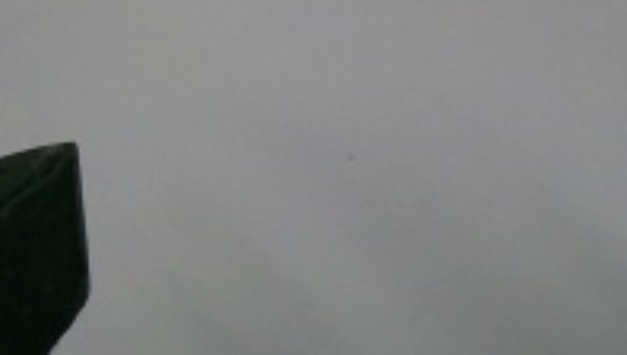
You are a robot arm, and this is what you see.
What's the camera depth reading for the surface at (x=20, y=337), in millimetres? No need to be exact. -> 73
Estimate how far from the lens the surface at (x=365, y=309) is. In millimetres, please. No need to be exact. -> 171
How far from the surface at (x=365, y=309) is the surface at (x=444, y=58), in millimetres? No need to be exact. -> 92
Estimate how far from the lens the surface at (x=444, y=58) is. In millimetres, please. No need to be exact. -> 221
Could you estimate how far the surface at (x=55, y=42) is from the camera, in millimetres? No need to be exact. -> 244
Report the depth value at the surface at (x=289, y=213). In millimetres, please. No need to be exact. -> 191
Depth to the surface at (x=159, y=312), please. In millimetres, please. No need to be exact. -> 177
